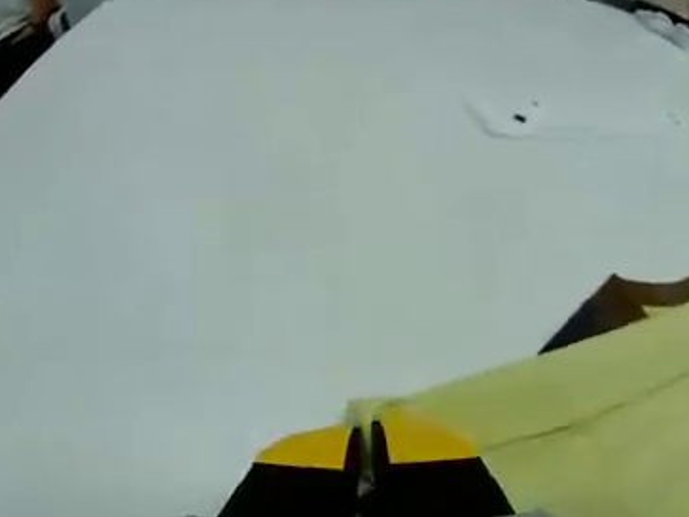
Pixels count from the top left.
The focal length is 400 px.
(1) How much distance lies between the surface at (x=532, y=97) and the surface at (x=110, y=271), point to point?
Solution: Roughly 31.7 cm.
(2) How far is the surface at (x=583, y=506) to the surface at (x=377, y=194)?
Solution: Roughly 16.6 cm.
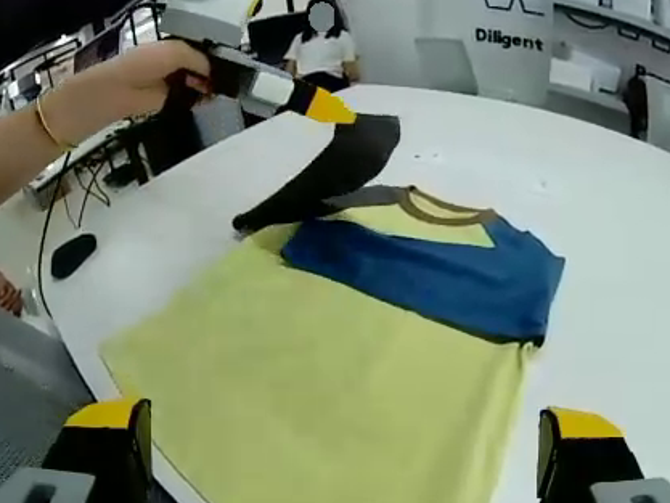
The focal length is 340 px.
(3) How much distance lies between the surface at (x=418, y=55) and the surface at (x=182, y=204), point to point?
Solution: Roughly 177.3 cm.
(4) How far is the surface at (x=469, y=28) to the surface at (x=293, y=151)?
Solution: Roughly 231.3 cm.
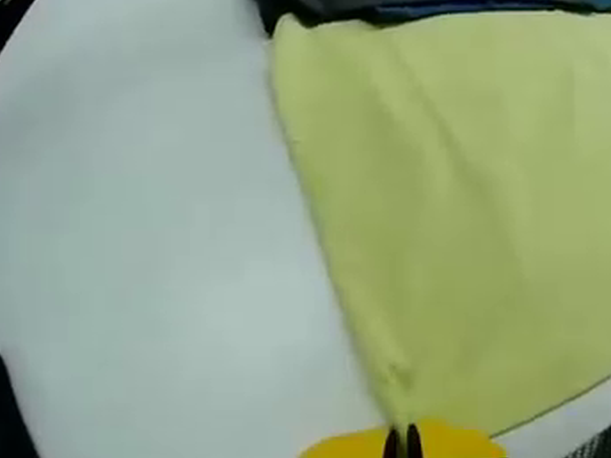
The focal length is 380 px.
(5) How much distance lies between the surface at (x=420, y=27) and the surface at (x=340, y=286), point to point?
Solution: Roughly 17.2 cm.
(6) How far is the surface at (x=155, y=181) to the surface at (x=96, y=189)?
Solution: Roughly 4.0 cm.
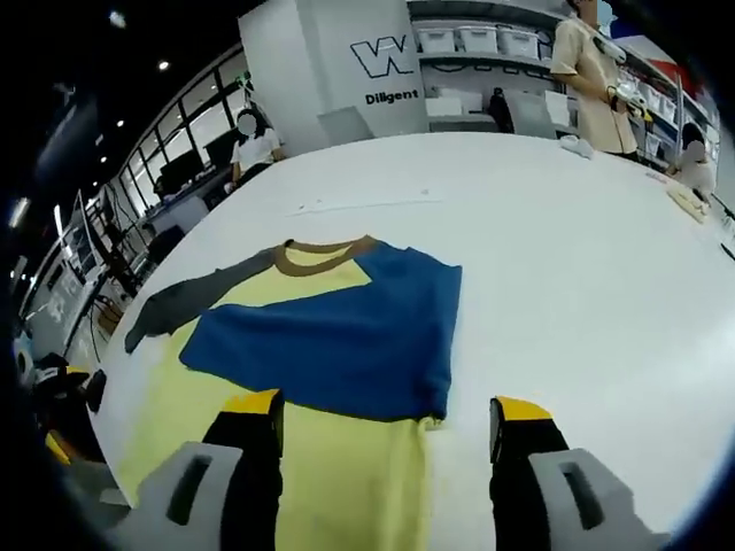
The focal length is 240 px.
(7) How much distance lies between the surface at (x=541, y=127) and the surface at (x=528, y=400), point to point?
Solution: Roughly 173.2 cm.
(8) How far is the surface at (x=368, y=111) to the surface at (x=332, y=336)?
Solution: Roughly 254.5 cm.
